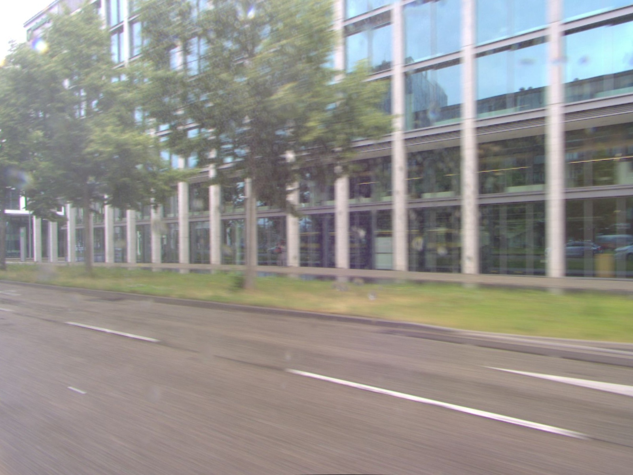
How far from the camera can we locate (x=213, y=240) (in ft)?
97.4

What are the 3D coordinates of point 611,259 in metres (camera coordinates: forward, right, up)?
(16.88, 13.46, -0.95)

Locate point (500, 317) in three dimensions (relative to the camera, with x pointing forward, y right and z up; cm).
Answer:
(768, 376, -158)

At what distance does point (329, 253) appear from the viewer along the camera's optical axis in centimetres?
2843

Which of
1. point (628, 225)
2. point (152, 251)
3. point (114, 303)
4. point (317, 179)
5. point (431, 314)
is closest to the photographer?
point (431, 314)

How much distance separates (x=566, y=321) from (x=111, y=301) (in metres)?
11.9

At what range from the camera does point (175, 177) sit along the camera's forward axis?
63.9 feet

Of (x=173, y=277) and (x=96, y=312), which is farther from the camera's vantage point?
(x=173, y=277)

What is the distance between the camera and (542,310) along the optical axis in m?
8.20

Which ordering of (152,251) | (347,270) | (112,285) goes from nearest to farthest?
(112,285), (347,270), (152,251)

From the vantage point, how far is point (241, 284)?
12.4 metres

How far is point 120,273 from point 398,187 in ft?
51.8

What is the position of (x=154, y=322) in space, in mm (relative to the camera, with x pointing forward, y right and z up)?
(8116, -3276, -1656)

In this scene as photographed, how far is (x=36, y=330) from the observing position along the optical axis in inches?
292

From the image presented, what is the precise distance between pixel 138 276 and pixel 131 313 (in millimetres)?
9908

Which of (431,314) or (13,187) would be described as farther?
(13,187)

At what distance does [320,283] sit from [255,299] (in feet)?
18.5

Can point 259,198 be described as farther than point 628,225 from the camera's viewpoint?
No

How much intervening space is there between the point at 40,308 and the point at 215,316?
491 cm

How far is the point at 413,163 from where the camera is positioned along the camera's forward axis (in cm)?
2262

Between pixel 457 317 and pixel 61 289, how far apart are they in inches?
557

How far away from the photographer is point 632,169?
1647 centimetres

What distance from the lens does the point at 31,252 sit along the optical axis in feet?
186
